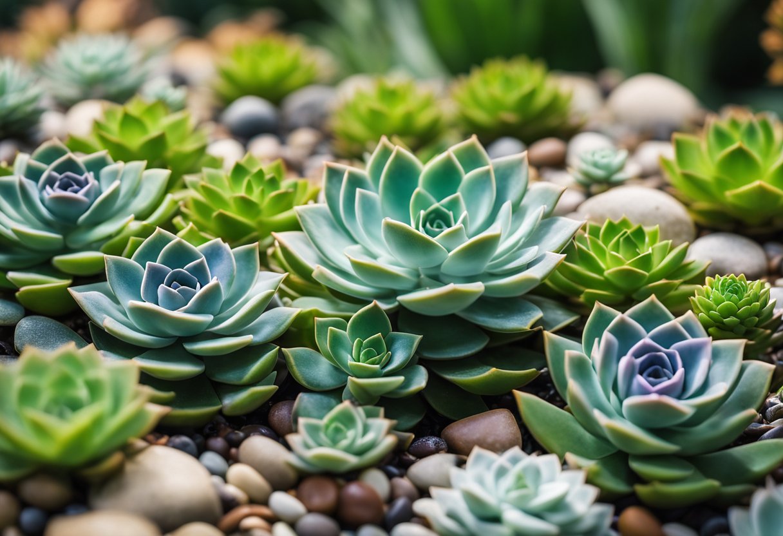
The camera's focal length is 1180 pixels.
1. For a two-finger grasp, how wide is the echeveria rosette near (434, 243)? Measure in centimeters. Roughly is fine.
14 cm
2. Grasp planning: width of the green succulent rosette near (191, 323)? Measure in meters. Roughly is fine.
0.09 m
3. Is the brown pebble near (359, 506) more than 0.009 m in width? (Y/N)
Y
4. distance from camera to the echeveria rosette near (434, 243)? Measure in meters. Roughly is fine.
0.56 m
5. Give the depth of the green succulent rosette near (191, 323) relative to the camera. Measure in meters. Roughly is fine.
0.55 m
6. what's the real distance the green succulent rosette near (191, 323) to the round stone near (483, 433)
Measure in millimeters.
147 mm
